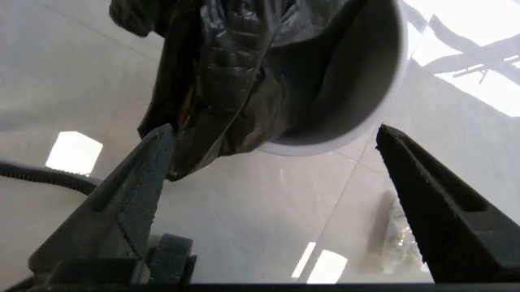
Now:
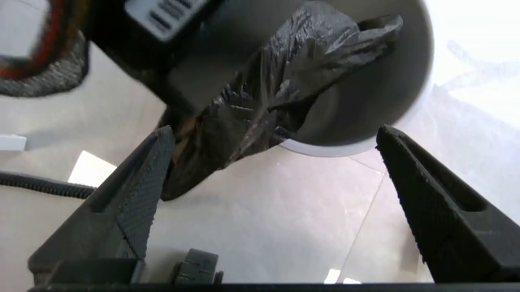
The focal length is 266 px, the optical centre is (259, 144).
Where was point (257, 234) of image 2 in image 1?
[231, 219]
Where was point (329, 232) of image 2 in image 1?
[301, 217]
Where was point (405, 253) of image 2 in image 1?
[373, 236]
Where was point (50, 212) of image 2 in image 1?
[21, 200]
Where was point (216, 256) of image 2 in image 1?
[190, 241]
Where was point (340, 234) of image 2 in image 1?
[312, 219]
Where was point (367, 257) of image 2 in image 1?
[337, 241]
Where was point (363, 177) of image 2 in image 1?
[337, 164]
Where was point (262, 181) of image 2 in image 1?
[236, 167]
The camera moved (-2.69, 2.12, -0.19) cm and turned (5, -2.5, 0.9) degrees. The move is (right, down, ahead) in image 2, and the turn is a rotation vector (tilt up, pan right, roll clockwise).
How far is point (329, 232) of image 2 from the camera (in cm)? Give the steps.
In image 1: (301, 217)
Lens distortion: small
With the camera's turn undone = (301, 217) rotated by (-5, 2.5, -0.9) degrees = (316, 243)
Disparity in x = 316 - 329 = -13 px
Pixels from centre = 316 - 259 = 57 px
Depth = (focal length · move right - pixels from centre · move ahead) / disparity = (266 · (-2.69) - 57 · (-0.19)) / (-13) = (-715.54 - (-10.83)) / (-13) = -704.71 / (-13) = 54.2 cm
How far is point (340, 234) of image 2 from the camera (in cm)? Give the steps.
In image 1: (312, 219)
Lens distortion: small
With the camera's turn undone = (312, 219) rotated by (-5, 2.5, -0.9) degrees = (327, 245)
Disparity in x = 327 - 340 = -13 px
Pixels from centre = 327 - 259 = 68 px
Depth = (focal length · move right - pixels from centre · move ahead) / disparity = (266 · (-2.69) - 68 · (-0.19)) / (-13) = (-715.54 - (-12.92)) / (-13) = -702.62 / (-13) = 54.0 cm
